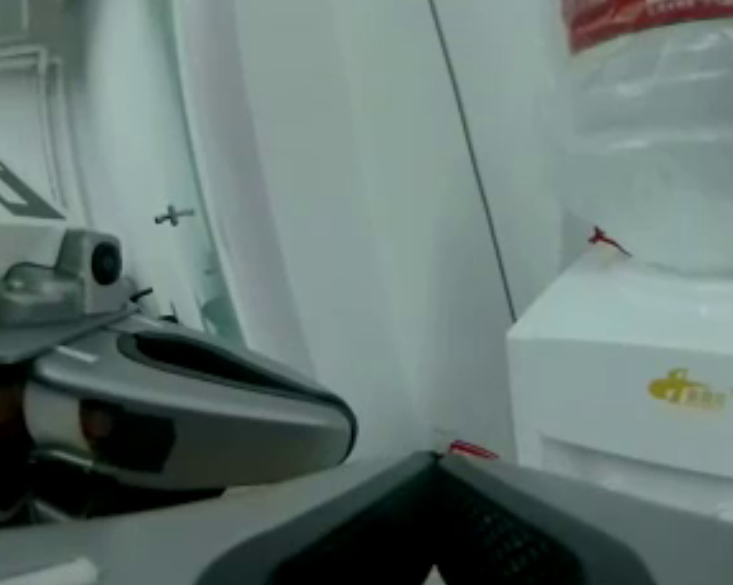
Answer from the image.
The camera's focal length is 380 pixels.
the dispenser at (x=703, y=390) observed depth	7.7in
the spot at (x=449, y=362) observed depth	30.2in
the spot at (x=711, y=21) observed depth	5.6in
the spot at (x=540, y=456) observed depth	12.8in
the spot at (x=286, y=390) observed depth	5.4in
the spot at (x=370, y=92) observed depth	26.7in
